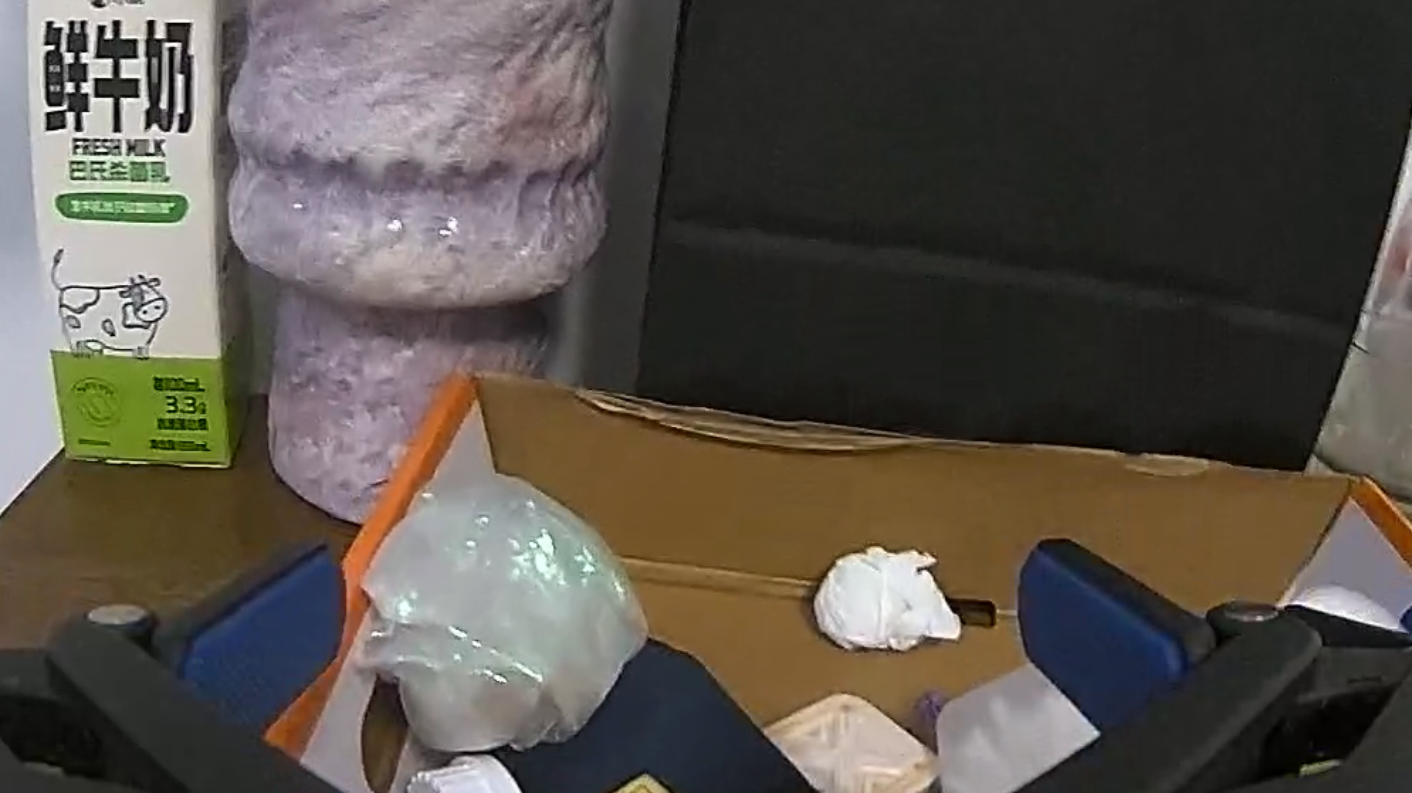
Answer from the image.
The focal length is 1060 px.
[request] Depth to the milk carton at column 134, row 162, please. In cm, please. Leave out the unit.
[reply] 33.6
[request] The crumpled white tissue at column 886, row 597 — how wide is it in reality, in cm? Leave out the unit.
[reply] 4.3
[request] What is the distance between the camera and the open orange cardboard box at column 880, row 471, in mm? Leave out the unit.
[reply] 343
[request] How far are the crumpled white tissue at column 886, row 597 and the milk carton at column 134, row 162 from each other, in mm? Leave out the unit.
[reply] 297
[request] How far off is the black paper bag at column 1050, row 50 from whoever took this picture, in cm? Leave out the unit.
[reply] 31.5
